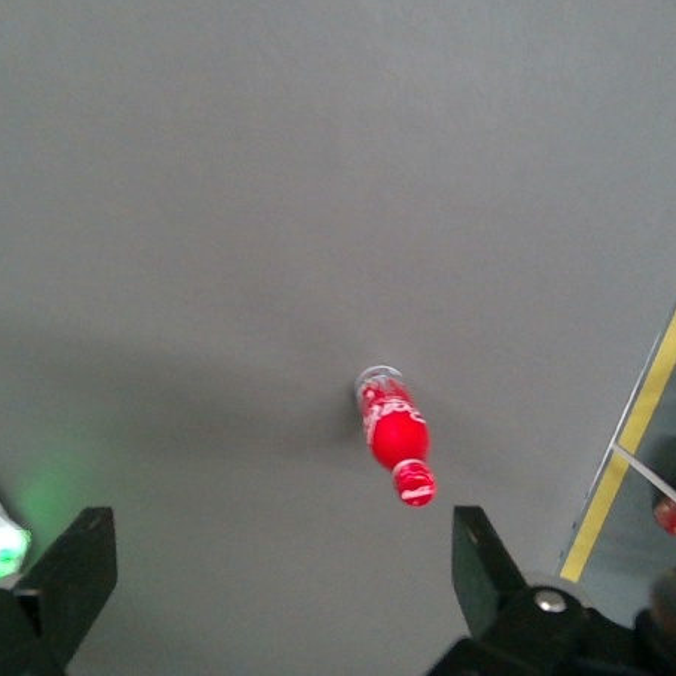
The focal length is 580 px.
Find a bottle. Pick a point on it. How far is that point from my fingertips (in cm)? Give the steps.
Where the fingertips would meet: at (277, 516), depth: about 15.5 cm
Bottle: at (393, 423), depth: about 46.1 cm
Ahead = object depth - fingertip depth = 46.1 - 15.5 = 30.6 cm
Right of the fingertips: about 7.4 cm
Down from the fingertips: about 3.0 cm
Total distance = sqrt(ahead^2 + right^2 + down^2) = sqrt(30.6^2 + 7.4^2 + 3.0^2) = 31.6 cm
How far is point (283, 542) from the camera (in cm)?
62.6
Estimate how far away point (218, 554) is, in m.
0.625
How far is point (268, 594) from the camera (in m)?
0.643
